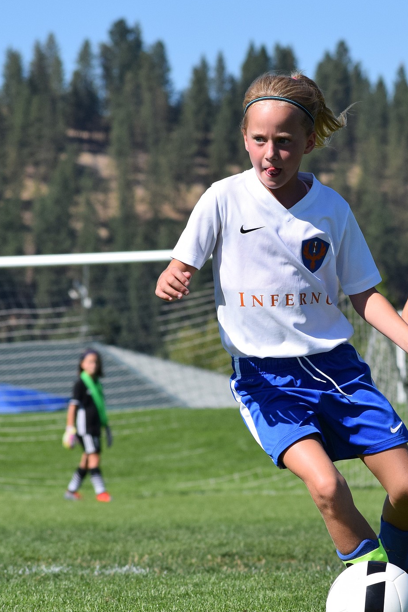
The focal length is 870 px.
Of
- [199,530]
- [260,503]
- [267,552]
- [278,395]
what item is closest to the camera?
[278,395]

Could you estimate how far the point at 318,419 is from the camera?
11.1 ft

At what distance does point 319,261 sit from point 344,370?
45 centimetres

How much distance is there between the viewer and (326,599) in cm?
347

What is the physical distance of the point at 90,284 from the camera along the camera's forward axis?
61780 mm

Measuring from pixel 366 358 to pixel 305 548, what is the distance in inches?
295

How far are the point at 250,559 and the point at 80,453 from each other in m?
16.3

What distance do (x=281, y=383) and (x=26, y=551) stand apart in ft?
11.0

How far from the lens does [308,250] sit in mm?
3451

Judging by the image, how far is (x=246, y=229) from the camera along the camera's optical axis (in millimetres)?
3427

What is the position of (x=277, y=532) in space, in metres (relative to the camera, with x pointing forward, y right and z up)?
(6.97, 0.59, -1.82)

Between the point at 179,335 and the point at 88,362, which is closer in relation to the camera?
the point at 88,362

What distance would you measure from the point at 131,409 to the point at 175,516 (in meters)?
12.7

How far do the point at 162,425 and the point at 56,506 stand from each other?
10.9 m

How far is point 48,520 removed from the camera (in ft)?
27.1

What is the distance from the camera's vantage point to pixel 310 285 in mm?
3432

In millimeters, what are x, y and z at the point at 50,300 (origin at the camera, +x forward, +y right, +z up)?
(20382, -3586, 128)

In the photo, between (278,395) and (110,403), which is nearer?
(278,395)

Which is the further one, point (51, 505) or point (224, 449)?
point (224, 449)

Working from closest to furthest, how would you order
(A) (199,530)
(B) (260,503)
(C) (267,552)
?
(C) (267,552)
(A) (199,530)
(B) (260,503)

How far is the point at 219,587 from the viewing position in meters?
4.29

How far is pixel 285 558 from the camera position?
219 inches

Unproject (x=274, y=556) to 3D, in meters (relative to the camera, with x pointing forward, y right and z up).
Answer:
(5.65, 0.46, -1.63)
